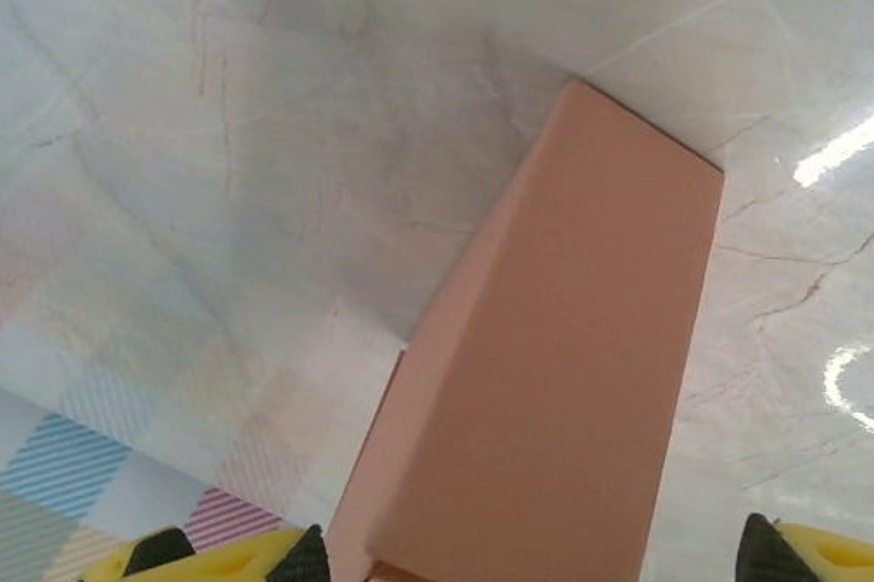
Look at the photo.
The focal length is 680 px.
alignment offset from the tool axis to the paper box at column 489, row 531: Left 0.6 centimetres, up 0.3 centimetres.
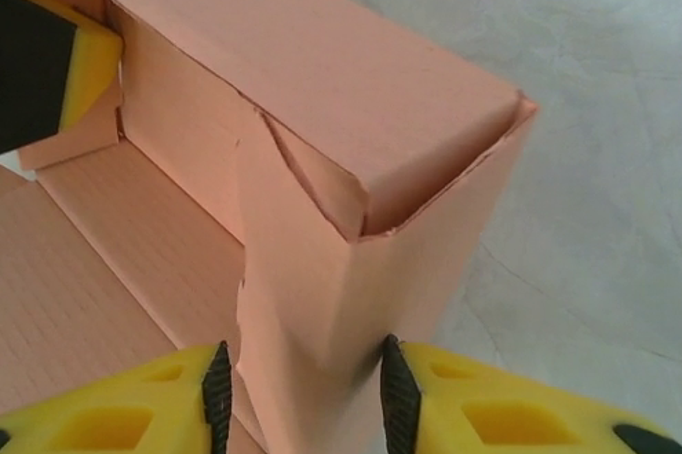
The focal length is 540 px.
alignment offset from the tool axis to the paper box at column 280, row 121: Left 0.4 centimetres, up 4.6 centimetres.
